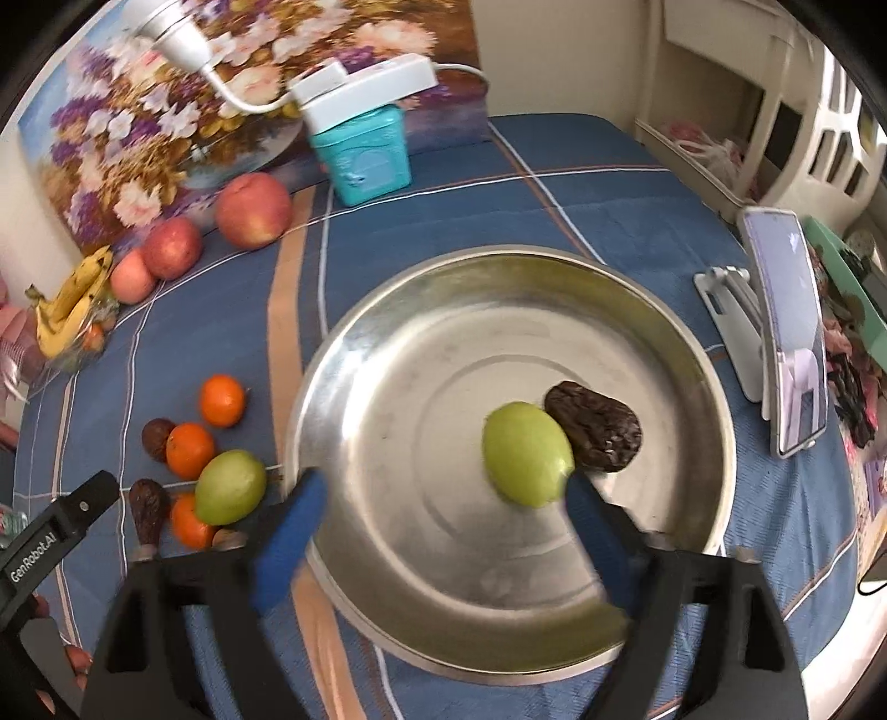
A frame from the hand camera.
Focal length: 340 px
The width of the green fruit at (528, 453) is 38 mm.
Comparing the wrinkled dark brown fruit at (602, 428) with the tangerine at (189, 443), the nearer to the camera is the wrinkled dark brown fruit.
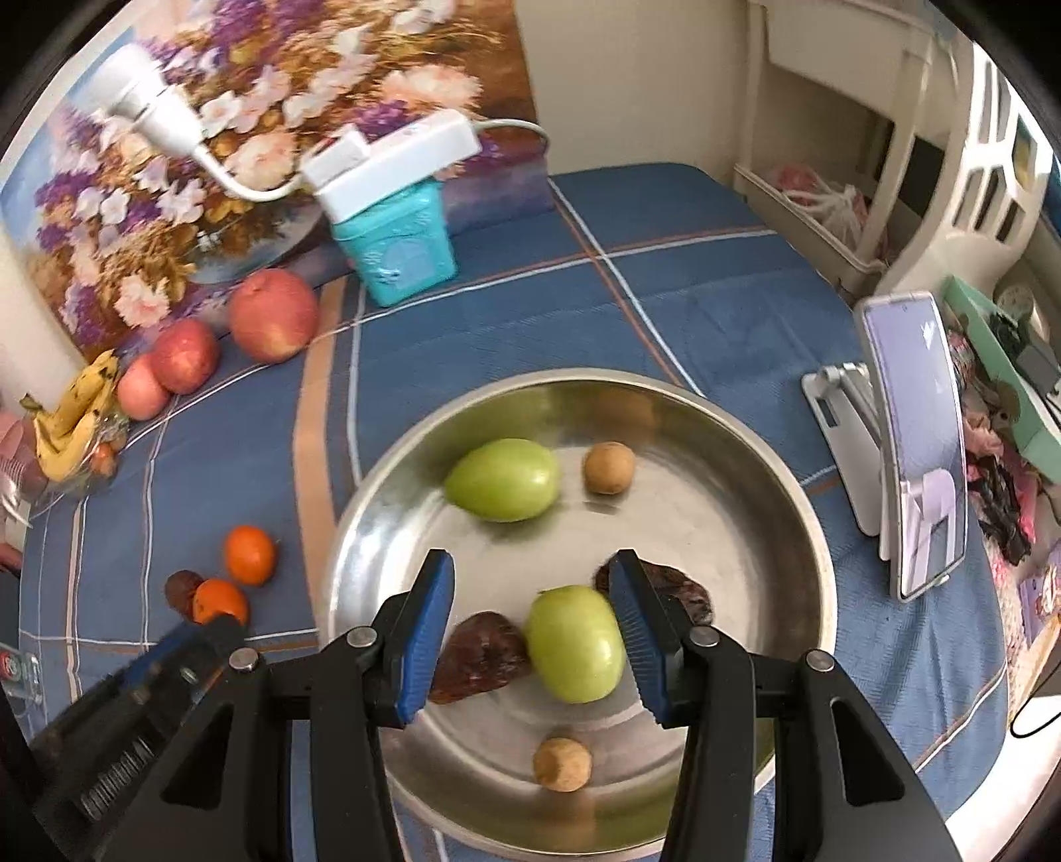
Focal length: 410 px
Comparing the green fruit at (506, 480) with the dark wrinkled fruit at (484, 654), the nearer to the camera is the dark wrinkled fruit.
